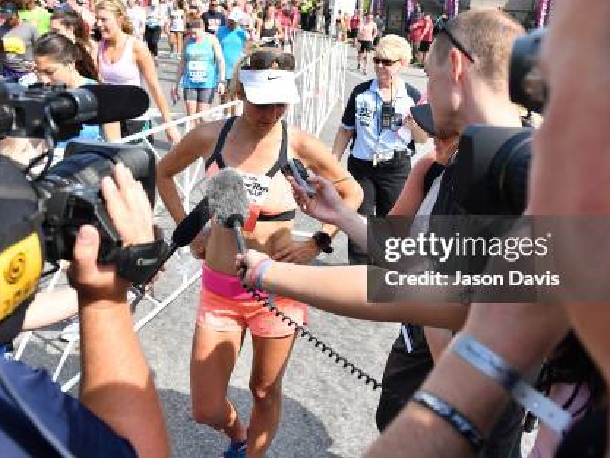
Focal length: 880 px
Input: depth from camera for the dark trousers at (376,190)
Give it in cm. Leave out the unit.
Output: 392.1
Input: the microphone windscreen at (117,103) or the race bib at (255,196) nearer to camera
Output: microphone windscreen
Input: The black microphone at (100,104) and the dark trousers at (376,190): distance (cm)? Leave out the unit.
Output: 256.2
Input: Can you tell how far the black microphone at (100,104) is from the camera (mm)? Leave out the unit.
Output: 1471
